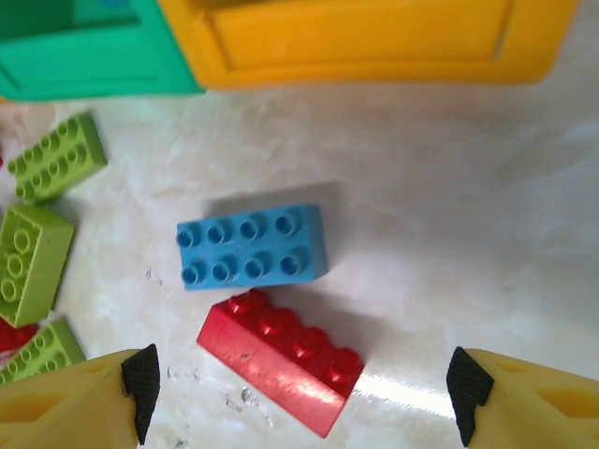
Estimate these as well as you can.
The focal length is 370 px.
Question: Compute the lateral displacement of the loose blue brick at pixel (253, 247) from the center of the fingertips.
Answer: left by 0.020 metres

Question: Tool tip moves 0.015 metres along its heading. Still short of the loose red brick at pixel (281, 360) afterwards? (yes/no)
Answer: yes

Question: After a 0.038 metres push forward along its pointing axis, is the end effector still shy of the loose blue brick at pixel (253, 247)? (yes/no)
Answer: yes

